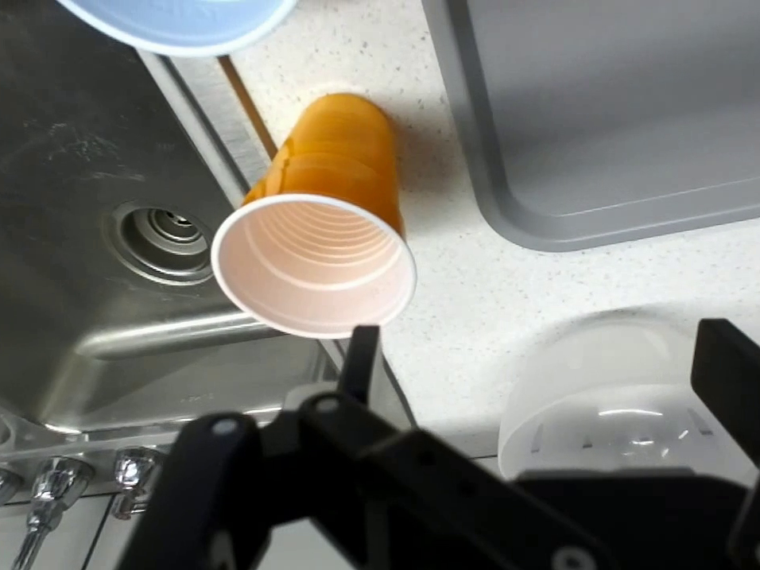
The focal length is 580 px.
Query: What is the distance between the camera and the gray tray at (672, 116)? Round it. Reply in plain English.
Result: The gray tray at (672, 116) is at a depth of 33 cm.
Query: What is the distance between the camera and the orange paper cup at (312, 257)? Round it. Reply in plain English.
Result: The orange paper cup at (312, 257) is at a depth of 32 cm.
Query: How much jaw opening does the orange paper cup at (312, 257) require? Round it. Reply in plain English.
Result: The estimated width of the orange paper cup at (312, 257) is 8 cm.
